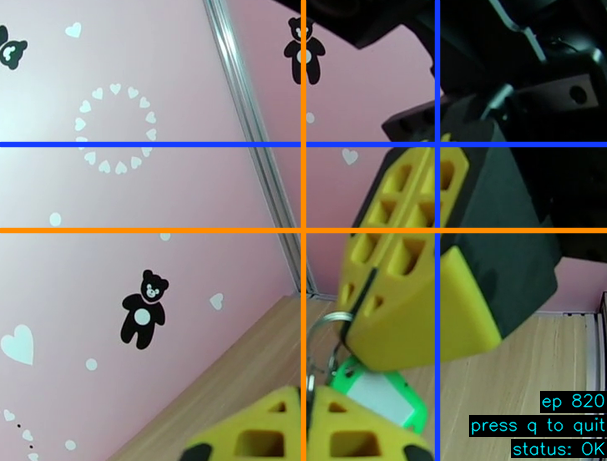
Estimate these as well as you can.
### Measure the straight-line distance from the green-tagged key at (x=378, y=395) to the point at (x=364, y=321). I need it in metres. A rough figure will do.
about 0.03m

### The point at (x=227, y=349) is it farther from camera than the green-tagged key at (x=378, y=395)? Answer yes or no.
yes

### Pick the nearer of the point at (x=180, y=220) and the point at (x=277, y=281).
the point at (x=180, y=220)

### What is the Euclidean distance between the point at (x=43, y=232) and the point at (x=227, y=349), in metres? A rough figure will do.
about 0.46m

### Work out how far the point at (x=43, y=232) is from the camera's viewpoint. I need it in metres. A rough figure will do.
about 0.45m

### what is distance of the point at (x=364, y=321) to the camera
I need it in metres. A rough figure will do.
about 0.09m

